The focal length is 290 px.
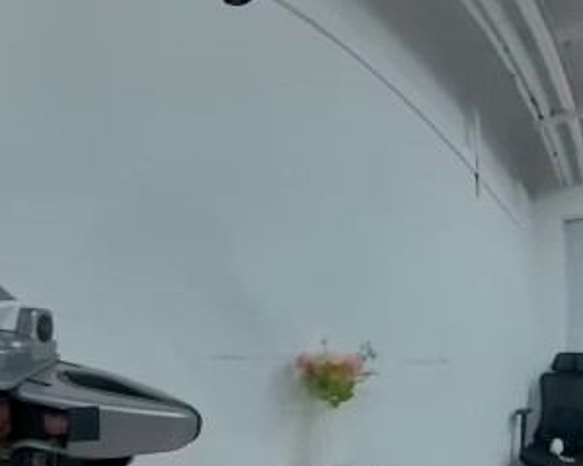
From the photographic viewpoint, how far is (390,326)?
877 mm

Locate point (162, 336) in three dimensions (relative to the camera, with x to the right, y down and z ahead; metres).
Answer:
(-0.262, 0.189, 0.559)

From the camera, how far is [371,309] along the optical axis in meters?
0.849

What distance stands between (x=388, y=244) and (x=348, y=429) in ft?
2.002

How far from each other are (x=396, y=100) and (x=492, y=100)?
1433mm

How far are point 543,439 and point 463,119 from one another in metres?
2.199

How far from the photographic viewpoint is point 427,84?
1.371 metres

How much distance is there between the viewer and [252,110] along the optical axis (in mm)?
798

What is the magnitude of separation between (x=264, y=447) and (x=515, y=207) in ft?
7.358

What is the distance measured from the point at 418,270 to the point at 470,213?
0.599 meters

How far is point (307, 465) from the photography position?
60.2cm

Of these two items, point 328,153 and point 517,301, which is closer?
point 328,153

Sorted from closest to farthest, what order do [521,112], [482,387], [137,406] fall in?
[137,406]
[482,387]
[521,112]

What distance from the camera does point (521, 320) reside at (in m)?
1.557

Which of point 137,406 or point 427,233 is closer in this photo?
point 137,406

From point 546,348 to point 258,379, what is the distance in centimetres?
229.0

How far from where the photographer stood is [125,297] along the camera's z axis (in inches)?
21.52

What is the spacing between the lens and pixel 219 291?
0.643 meters

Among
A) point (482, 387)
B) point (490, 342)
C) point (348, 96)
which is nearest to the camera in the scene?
point (348, 96)

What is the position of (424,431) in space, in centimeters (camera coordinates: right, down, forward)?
(47.7, 73.1, 84.5)

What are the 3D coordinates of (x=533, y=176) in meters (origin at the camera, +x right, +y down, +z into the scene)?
(2.116, -0.667, 2.189)

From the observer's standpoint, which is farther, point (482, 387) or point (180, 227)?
point (482, 387)

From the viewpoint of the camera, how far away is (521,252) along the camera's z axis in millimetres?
1734
